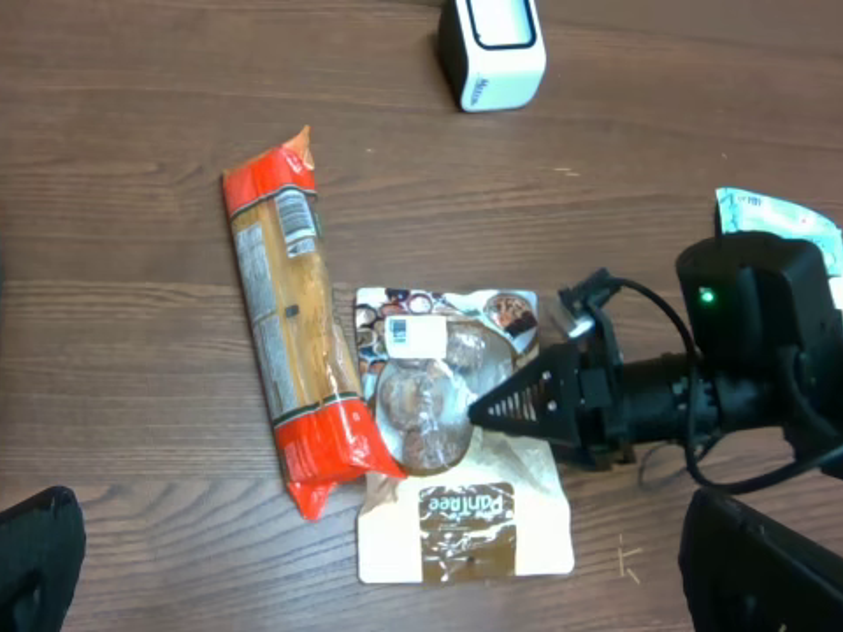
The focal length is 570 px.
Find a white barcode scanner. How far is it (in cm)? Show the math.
Pixel: (489, 34)
Endpoints: (441, 56), (545, 56)
Size in pixels = 545 - 441 = 104 px
Physical size ≈ 10.7 cm
Depth = focal length × physical size / size in pixels = 570 × 10.7 / 104 = 58.6 cm
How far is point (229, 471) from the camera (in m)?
0.42
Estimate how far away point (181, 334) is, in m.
0.46
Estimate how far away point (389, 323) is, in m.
0.49
